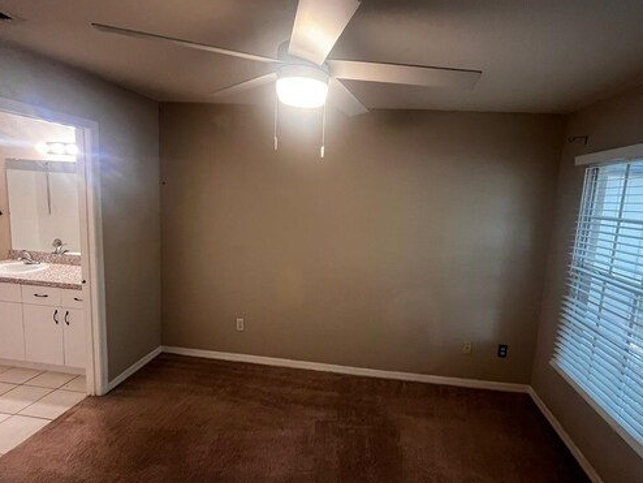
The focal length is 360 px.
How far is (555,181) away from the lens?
2860mm

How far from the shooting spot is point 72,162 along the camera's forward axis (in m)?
3.54

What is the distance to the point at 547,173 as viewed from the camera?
9.40ft

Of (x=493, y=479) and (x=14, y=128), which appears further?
(x=14, y=128)

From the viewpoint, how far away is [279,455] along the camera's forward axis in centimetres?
240

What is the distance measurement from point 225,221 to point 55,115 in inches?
57.7

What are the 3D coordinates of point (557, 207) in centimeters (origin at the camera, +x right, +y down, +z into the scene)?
(196, -28, 285)

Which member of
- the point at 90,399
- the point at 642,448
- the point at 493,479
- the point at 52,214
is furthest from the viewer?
the point at 52,214

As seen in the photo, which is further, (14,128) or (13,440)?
(14,128)

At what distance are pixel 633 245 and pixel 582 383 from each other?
1015mm

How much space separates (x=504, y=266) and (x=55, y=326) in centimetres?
387

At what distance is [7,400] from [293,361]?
2234 millimetres

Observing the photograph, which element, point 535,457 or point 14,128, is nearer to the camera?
point 535,457

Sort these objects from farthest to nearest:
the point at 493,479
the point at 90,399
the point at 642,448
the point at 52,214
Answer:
1. the point at 52,214
2. the point at 90,399
3. the point at 493,479
4. the point at 642,448

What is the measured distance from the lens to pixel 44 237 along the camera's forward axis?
3712mm

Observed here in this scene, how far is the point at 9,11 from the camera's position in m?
1.68

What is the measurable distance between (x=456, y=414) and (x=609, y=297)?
57.2 inches

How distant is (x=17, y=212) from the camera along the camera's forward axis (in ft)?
12.1

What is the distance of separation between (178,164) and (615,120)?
11.4 feet

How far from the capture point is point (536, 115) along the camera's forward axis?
284 centimetres

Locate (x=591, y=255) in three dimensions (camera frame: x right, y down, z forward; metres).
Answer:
(1.85, 0.10, 2.35)

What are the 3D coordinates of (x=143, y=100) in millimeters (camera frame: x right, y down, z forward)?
(-1535, -1229, 3248)

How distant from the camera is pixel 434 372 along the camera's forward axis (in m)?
3.31
